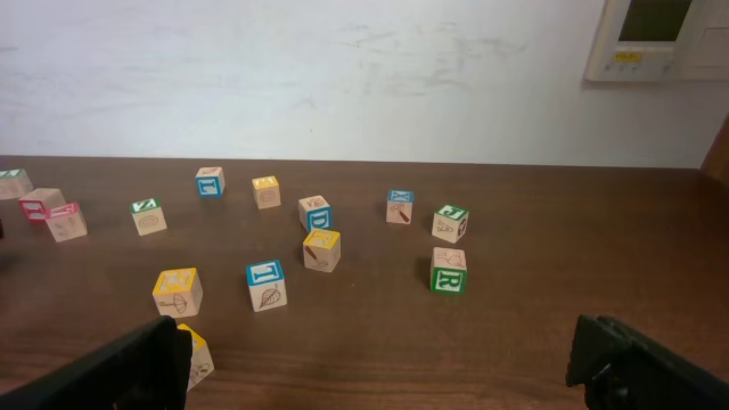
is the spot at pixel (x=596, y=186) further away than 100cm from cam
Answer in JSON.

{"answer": false}

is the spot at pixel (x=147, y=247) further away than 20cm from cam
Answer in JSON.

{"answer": true}

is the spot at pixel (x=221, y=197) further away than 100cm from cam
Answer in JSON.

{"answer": false}

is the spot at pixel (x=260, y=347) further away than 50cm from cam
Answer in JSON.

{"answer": false}

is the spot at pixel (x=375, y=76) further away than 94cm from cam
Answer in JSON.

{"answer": false}

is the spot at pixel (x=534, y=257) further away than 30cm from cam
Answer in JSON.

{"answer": true}

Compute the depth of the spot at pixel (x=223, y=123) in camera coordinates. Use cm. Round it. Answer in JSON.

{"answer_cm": 60}

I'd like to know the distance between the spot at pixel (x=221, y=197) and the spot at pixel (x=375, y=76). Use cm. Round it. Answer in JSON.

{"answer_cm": 29}

